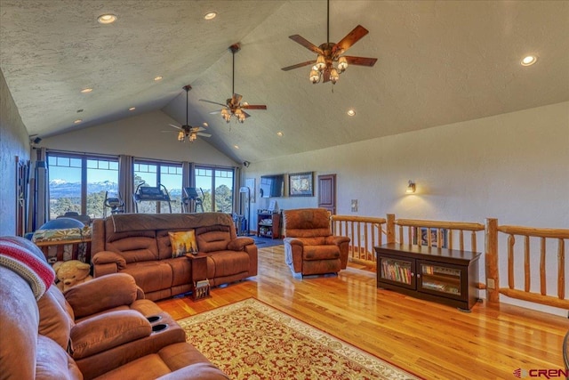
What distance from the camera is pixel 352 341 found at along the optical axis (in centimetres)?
253

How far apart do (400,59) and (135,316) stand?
4929 mm

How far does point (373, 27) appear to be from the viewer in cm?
400

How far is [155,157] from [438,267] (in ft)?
27.2

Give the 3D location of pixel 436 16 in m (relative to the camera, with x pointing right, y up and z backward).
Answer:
(2.07, 2.37, -3.58)

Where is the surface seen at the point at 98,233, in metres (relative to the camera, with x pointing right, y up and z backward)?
(-2.49, -0.58, -3.51)

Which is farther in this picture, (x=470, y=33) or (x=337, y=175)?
(x=337, y=175)

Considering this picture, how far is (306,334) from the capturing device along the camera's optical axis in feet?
8.70

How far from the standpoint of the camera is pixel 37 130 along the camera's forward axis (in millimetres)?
5641

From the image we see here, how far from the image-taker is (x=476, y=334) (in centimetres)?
264

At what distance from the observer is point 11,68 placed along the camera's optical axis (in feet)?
8.80

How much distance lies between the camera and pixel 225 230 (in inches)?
180

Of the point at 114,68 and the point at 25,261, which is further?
the point at 114,68

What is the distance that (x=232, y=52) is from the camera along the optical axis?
5.12 m

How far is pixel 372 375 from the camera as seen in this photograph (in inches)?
80.4

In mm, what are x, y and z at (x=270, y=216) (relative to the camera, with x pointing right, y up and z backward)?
(-486, -940, -9258)

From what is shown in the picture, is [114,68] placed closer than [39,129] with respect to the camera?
Yes

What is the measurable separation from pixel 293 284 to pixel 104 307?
2726mm

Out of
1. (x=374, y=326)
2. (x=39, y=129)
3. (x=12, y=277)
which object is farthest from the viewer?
(x=39, y=129)

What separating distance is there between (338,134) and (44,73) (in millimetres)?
5707

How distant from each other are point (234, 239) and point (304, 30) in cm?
369

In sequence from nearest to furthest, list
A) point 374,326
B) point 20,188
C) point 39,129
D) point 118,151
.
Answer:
1. point 374,326
2. point 20,188
3. point 39,129
4. point 118,151

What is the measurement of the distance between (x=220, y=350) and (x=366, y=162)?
18.3 feet
